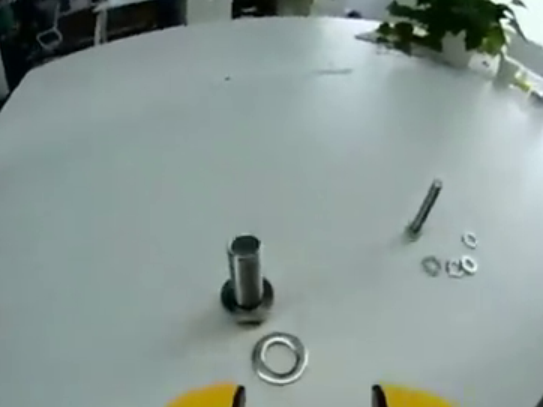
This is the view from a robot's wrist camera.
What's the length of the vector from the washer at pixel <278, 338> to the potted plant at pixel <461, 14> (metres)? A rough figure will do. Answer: 0.85
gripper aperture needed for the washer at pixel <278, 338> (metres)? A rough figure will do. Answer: 0.04
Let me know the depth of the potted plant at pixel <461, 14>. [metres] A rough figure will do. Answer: 0.57
